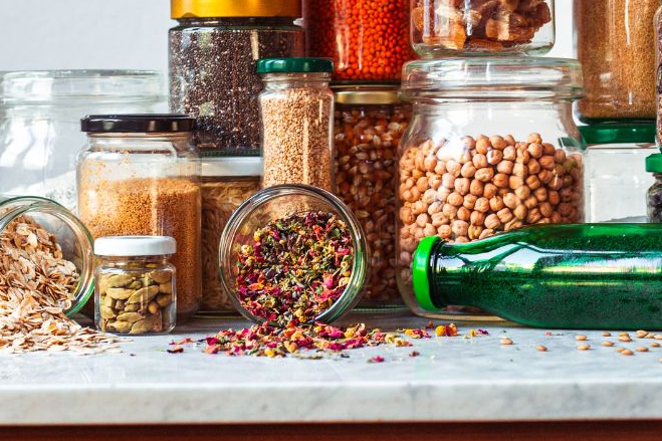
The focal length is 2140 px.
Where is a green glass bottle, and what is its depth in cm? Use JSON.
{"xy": [571, 275], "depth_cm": 121.1}
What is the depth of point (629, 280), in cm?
120.6
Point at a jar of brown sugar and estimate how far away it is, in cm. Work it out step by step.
Position in the image: (145, 189)
Edge pixels: (109, 115), (197, 308)
Size in pixels = sqrt((197 - 109)^2 + (308 - 115)^2) = 212 px
Actual size ≈ 12.5 cm
Distance from the camera = focal length * actual size / size in pixels = 2140 * 12.5 / 212 = 126.2 cm
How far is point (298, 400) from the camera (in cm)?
107.7
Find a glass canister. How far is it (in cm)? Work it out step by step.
Position in the image: (486, 152)
Edge pixels: (397, 284), (556, 58)
Size in pixels = sqrt((556 - 397)^2 + (284 - 58)^2) = 276 px
Actual size ≈ 16.4 cm
Distance from the camera = focal length * actual size / size in pixels = 2140 * 16.4 / 276 = 127.2 cm
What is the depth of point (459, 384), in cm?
107.8
